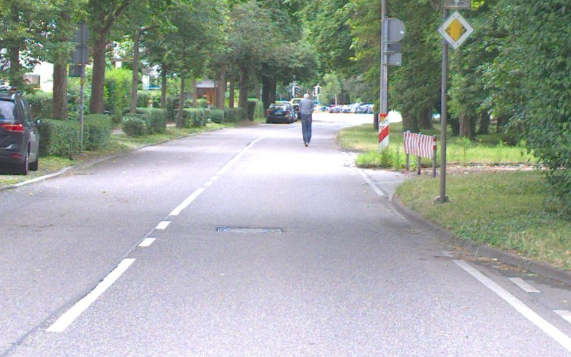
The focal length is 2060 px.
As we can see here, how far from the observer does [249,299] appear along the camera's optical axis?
16.7 m

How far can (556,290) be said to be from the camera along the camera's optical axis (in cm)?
1798

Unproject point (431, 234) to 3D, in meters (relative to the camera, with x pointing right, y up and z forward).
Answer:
(1.82, -0.69, 25.55)

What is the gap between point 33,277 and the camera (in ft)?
61.3

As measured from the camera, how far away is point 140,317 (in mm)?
15159

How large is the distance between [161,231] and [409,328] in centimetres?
1060

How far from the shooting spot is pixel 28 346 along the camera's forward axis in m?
13.2

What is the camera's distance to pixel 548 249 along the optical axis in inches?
799

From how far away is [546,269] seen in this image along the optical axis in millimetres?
19482

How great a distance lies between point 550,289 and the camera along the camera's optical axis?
18.0 metres

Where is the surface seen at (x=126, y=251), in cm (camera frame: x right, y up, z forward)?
(-169, -77, 2184)

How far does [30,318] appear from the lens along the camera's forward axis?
14938 mm

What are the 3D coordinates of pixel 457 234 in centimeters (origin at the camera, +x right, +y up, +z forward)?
(208, -67, 2482)
